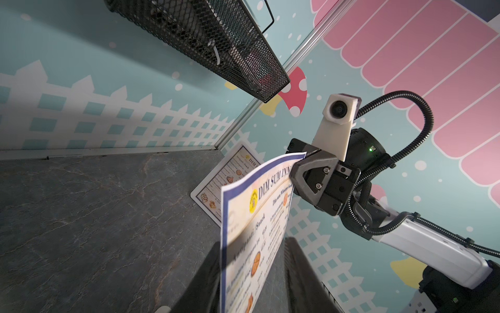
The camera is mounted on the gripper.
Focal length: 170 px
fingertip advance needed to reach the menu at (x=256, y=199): 14 mm
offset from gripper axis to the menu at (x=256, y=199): 2 mm to the right and 22 mm up
